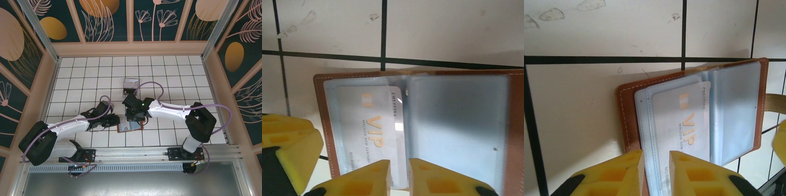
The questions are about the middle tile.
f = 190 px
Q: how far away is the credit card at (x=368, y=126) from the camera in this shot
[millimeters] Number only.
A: 146
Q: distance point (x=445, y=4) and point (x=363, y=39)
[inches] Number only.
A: 2.5
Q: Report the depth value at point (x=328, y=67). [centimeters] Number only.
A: 15.7
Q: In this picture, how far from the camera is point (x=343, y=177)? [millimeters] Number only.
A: 70
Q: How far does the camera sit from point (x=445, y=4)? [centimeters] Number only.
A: 11.7
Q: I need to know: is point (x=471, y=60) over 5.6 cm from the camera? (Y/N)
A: Y
